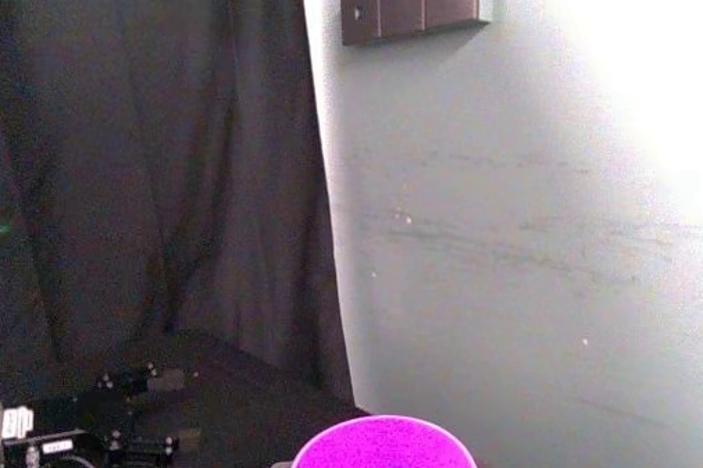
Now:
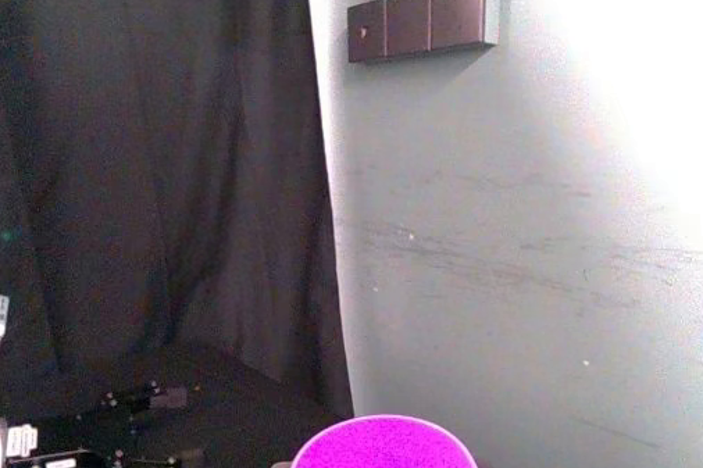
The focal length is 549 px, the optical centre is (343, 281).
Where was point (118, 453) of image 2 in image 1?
[116, 434]
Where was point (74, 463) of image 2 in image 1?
[71, 444]
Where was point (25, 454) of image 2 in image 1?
[21, 436]
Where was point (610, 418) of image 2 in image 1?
[611, 397]
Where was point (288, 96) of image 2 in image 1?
[282, 81]
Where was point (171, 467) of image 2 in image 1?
[169, 447]
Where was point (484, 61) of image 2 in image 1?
[479, 40]
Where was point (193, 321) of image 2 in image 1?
[191, 309]
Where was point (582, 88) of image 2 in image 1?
[578, 63]
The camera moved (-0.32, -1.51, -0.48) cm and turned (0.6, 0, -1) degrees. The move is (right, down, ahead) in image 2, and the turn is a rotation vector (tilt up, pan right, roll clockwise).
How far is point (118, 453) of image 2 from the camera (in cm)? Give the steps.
Match in image 1: (116, 434)
Lens distortion: small
Corrected for the turn = (116, 434) rotated by (-0.6, 0, 1) degrees = (113, 436)
Parallax in y = 436 − 453 = -17 px
Pixels from centre = 436 − 281 = 155 px
Depth = (focal length × move down − pixels from centre × move ahead) ÷ parallax = (549 × (-1.51) − 155 × (-0.48)) ÷ (-17) = (-828.99 − (-74.4)) ÷ (-17) = -754.59 ÷ (-17) = 44.4 cm
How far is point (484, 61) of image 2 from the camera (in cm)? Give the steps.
Match in image 1: (479, 40)
Lens distortion: small
Corrected for the turn = (479, 40) rotated by (-0.6, 0, 1) degrees = (483, 49)
Parallax in y = 49 − 61 = -12 px
Pixels from centre = 49 − 281 = -232 px
Depth = (focal length × move down − pixels from centre × move ahead) ÷ parallax = (549 × (-1.51) − (-232) × (-0.48)) ÷ (-12) = (-828.99 − 111.36) ÷ (-12) = -940.35 ÷ (-12) = 78.4 cm
